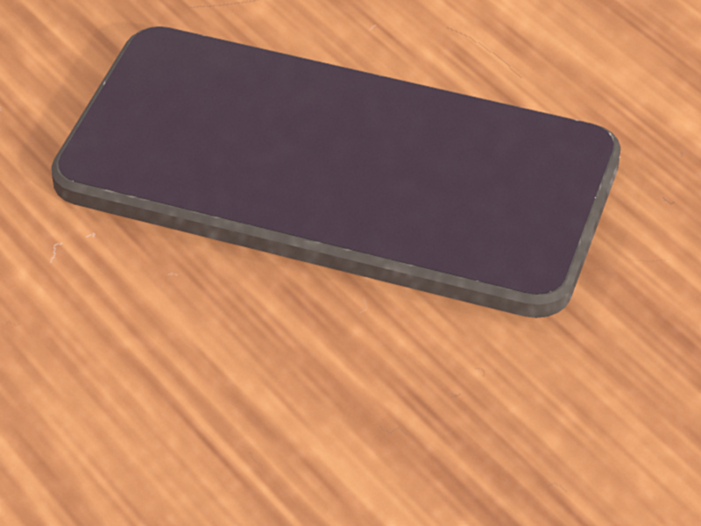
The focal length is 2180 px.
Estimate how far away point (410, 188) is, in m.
0.566
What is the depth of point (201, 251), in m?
0.562
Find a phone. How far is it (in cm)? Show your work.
Pixel: (343, 169)
Endpoints: (88, 103), (596, 229)
Span in the image = √((596 − 88)² + (229 − 103)²) = 523 px
Actual span ≈ 14.1 cm
Depth = focal length × actual span / span in the image = 2180 × 14.1 / 523 = 58.8 cm
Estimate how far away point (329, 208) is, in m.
0.561
